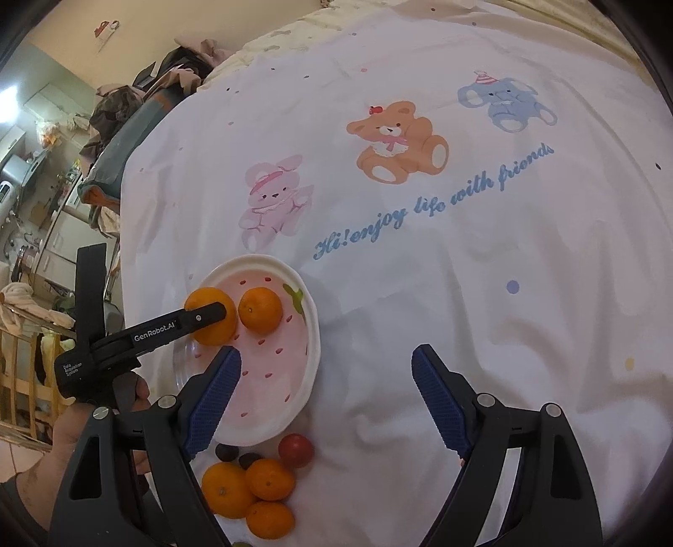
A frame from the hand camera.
Is a red fruit visible?
Answer: Yes
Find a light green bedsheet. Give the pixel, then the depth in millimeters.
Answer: Not found
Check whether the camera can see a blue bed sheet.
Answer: No
Using depth, how far is point 271,262 from point 408,484? No need to be exact.
Answer: 235 mm
Is point 313,88 out past 200 mm from the camera?
Answer: Yes
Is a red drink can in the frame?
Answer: No
Point to a creased white sheet.
Answer: 421,274
